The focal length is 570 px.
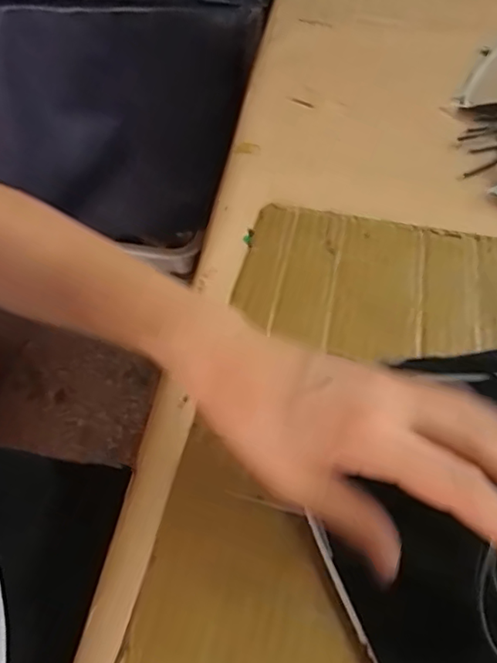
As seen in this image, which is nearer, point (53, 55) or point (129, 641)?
point (129, 641)

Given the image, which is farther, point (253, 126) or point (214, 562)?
point (253, 126)

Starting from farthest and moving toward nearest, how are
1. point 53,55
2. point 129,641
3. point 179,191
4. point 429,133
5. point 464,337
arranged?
point 179,191 > point 53,55 > point 429,133 > point 464,337 > point 129,641

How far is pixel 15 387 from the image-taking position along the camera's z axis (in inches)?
48.25

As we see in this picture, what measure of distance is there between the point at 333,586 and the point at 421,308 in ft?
0.635

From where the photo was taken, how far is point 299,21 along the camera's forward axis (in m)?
0.620

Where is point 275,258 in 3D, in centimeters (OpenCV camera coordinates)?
(2.1, -5.8, 43.1)

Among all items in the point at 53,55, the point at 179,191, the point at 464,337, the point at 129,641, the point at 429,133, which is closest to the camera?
the point at 129,641

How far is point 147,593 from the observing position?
31.1cm

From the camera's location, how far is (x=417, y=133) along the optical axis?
0.514m

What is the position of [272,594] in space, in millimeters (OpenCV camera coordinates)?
(13, 132, 309)

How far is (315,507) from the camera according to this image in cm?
25.8

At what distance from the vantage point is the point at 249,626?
0.302 m

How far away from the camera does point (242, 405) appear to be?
25.5 centimetres

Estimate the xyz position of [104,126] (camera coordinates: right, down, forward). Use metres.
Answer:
(-0.222, -0.322, 0.854)

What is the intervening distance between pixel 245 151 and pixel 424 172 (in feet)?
0.520

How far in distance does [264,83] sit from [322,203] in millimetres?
182

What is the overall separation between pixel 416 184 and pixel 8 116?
2.181 ft

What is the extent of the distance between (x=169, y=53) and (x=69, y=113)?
0.609 ft

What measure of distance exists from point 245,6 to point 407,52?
240mm

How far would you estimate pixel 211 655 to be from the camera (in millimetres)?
296

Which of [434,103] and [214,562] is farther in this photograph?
[434,103]

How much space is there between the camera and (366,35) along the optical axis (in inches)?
24.23
